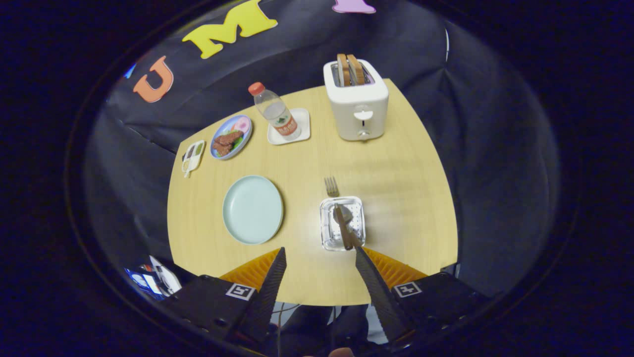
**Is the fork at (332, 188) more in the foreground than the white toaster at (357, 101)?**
No

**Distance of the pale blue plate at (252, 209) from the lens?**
0.401m

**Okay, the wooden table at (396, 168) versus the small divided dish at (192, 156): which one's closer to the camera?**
The wooden table

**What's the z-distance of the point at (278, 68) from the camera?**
0.468m

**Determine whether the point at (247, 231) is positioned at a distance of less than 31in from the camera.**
Yes

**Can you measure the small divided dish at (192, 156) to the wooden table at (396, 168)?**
0.794m

